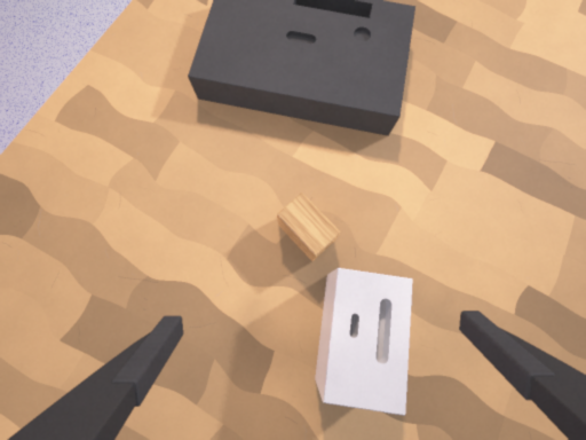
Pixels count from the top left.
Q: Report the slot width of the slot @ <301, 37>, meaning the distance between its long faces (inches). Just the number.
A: 0.4
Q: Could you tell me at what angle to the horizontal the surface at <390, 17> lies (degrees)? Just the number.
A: 0
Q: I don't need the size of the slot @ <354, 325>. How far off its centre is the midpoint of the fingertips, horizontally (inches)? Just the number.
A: 1.2
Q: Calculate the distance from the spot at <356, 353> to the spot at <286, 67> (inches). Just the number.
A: 9.6
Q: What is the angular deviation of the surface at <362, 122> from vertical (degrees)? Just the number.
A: 0
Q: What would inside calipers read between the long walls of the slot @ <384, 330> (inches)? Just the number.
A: 0.3
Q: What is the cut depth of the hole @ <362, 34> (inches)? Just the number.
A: 0.2
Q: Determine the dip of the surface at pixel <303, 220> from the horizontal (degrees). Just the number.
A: 0
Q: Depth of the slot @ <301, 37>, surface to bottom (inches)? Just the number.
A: 0.2
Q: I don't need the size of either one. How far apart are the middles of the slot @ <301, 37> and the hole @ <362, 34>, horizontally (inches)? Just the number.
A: 2.3
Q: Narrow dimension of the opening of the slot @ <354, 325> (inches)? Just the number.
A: 0.2
